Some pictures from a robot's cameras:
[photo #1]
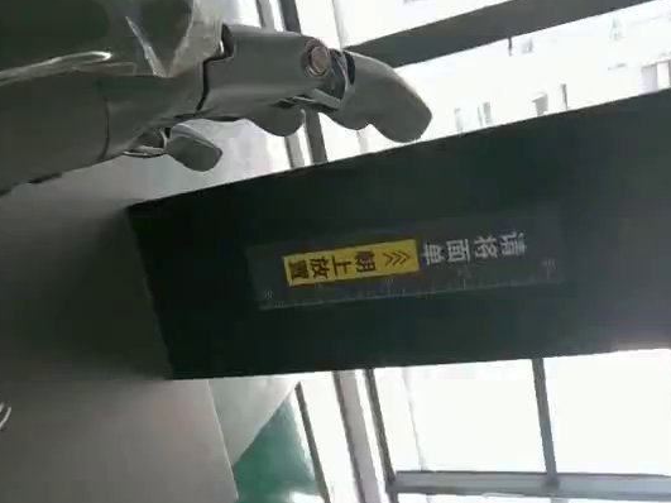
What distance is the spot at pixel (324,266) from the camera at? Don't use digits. thirty-nine centimetres
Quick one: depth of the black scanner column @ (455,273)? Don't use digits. thirty-six centimetres
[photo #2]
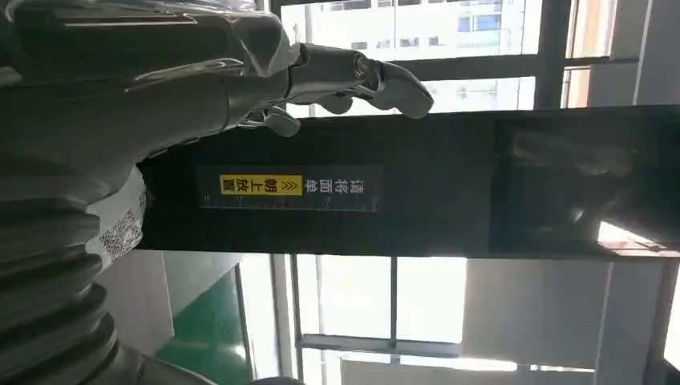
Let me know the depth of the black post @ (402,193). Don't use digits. thirty-five centimetres
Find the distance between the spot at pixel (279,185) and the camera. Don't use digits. thirty-seven centimetres
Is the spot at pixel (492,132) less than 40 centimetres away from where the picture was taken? yes
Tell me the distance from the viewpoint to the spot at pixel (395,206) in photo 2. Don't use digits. thirty-six centimetres
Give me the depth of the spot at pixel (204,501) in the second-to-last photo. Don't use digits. forty-seven centimetres
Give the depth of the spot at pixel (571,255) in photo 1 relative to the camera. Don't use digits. thirty-four centimetres
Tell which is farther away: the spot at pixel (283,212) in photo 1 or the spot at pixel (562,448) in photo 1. the spot at pixel (562,448) in photo 1
